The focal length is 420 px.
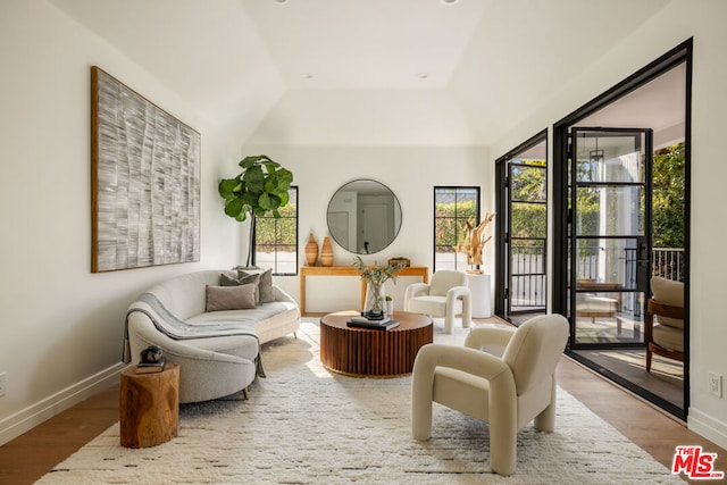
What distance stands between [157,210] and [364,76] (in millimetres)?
3094

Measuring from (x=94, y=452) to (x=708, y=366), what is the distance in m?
3.53

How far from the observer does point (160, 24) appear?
3443mm

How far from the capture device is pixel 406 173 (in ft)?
22.3

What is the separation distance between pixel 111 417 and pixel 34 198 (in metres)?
1.50

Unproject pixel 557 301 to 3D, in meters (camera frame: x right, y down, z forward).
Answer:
(2.03, 0.62, 4.39)

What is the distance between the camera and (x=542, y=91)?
4508 mm

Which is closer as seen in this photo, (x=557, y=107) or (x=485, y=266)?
(x=557, y=107)

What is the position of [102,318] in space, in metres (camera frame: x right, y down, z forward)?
(-2.08, 0.61, 3.34)

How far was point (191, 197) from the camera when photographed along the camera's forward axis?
15.8 ft

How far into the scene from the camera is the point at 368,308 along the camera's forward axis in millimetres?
4109

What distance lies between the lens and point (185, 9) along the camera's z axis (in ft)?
11.3

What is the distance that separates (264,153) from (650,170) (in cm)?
519

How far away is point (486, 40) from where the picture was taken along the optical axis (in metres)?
4.33

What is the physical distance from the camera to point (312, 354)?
4223 mm

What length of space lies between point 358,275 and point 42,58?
465 centimetres

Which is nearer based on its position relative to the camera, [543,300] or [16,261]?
[16,261]

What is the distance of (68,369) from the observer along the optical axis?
298cm

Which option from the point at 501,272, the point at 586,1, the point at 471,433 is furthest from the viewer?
the point at 501,272

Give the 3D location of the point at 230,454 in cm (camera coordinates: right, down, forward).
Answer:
(-72, 115, 227)

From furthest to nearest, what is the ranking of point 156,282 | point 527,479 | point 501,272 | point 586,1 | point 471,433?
point 501,272, point 156,282, point 586,1, point 471,433, point 527,479

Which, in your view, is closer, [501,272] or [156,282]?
[156,282]

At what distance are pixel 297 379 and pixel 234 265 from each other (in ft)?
11.1
